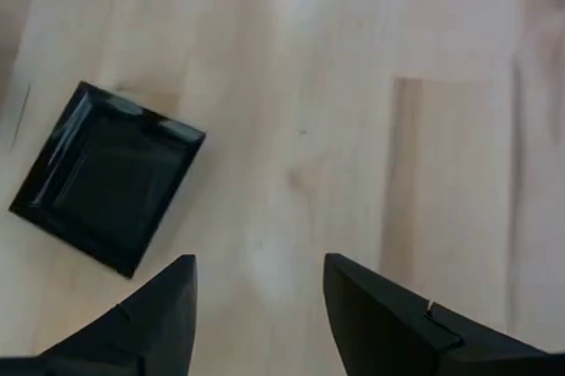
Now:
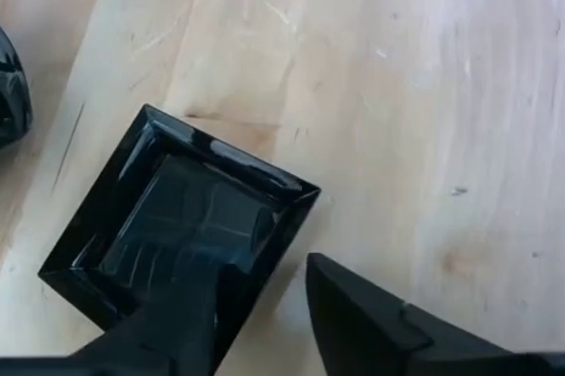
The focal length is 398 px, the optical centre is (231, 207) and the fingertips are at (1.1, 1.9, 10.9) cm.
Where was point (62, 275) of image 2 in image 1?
[29, 207]
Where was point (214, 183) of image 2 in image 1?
[136, 137]
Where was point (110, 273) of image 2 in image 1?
[62, 206]
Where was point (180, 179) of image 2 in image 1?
[112, 135]
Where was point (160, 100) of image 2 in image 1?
[94, 76]
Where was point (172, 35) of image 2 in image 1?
[100, 26]
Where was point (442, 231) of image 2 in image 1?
[289, 160]
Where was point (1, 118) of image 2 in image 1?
out of view
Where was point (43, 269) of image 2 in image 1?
[11, 207]
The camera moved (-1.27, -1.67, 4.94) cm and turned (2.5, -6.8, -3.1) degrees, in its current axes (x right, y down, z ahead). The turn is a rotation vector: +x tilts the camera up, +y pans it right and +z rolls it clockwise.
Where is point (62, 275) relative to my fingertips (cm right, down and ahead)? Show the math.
In image 1: (29, 207)
Lens distortion: small
Without the rotation = (29, 207) rotated by (-2.5, 6.8, 3.1) degrees = (85, 215)
Parallax in y = 215 - 275 = -60 px
Pixels from centre = 215 - 207 = 8 px
Depth = (focal length * move down - pixels from centre * move ahead) / parallax = (398 * (-1.67) - 8 * 4.94) / (-60) = (-664.66 - 39.52) / (-60) = -704.18 / (-60) = 11.7 cm
Right of the camera = (x - centre x) * depth / focal length = (62 - 231) * 11.7 / 398 = -5.0 cm
Down from the camera = (y - centre y) * depth / focal length = (275 - 207) * 11.7 / 398 = 2.0 cm
Offset = (right, down, depth) - fingertips = (-5.0, 2.0, 11.7) - (1.1, 1.9, 10.9) = (-6.1, 0.1, 0.8) cm
Between the fingers? no
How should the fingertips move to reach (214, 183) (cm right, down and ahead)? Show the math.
In image 1: (136, 137)
Lens distortion: small
Without the rotation = (136, 137) rotated by (-2.5, 6.8, 3.1) degrees = (189, 152)
Parallax in y = 152 - 183 = -31 px
Pixels from centre = 152 - 207 = -55 px
Depth = (focal length * move down - pixels from centre * move ahead) / parallax = (398 * (-1.67) - (-55) * 4.94) / (-31) = (-664.66 - (-271.7)) / (-31) = -392.96 / (-31) = 12.7 cm
Right of the camera = (x - centre x) * depth / focal length = (214 - 231) * 12.7 / 398 = -0.5 cm
Down from the camera = (y - centre y) * depth / focal length = (183 - 207) * 12.7 / 398 = -0.8 cm
Offset = (right, down, depth) - fingertips = (-0.5, -0.8, 12.7) - (1.1, 1.9, 10.9) = (-1.6, -2.7, 1.8) cm
Between the fingers? no
